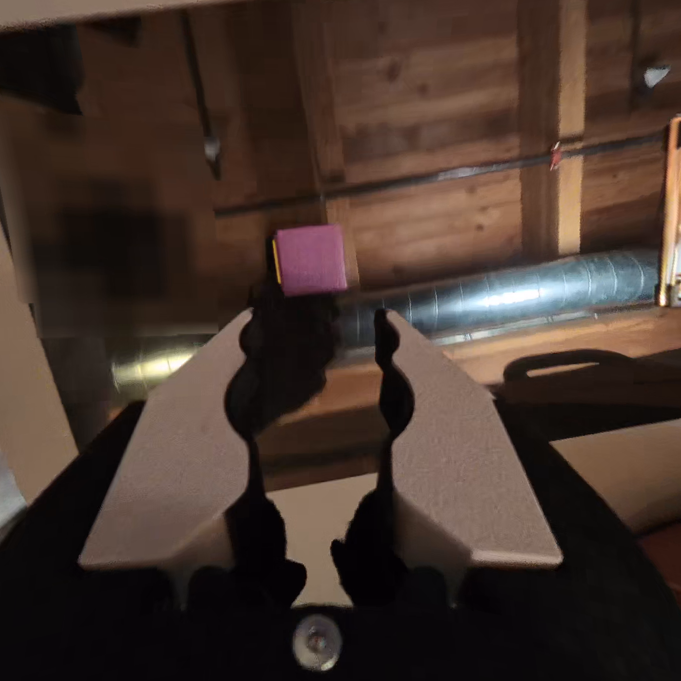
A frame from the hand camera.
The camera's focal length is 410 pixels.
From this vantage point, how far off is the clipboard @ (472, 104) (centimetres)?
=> 25.3
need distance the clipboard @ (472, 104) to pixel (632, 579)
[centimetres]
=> 26.1
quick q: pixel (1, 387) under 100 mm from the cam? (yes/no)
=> no
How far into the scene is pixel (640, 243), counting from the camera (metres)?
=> 0.285
